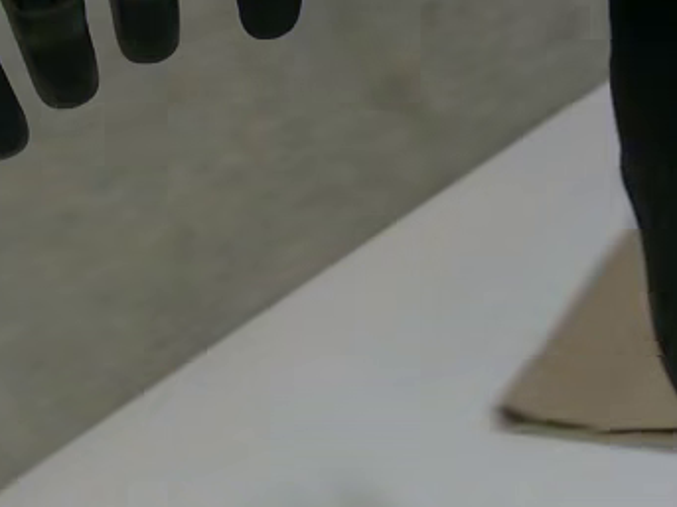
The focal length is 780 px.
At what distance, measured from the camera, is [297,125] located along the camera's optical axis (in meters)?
0.716

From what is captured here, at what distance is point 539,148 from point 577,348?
1.135 ft

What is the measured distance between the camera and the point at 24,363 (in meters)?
0.677

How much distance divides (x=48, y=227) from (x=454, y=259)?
347 millimetres

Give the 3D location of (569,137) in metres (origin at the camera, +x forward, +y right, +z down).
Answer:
(0.719, 0.206, -0.103)

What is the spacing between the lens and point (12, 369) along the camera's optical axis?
0.675 metres

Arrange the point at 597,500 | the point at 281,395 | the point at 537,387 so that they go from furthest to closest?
the point at 281,395 → the point at 537,387 → the point at 597,500

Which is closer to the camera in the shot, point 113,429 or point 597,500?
point 597,500

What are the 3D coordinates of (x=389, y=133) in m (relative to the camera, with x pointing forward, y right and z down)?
(0.745, 0.047, -0.111)

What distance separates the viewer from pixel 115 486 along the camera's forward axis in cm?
56.8

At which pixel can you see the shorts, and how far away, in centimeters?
(610,385), 37.6 centimeters

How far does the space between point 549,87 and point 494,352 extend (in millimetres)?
410

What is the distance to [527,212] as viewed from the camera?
2.021 feet

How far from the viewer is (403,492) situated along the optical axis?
1.272 ft

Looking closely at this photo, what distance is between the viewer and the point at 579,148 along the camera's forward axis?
67.7 cm

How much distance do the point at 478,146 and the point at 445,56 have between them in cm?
9.3

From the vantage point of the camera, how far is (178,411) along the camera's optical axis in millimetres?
629

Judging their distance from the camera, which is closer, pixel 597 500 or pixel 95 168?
pixel 597 500
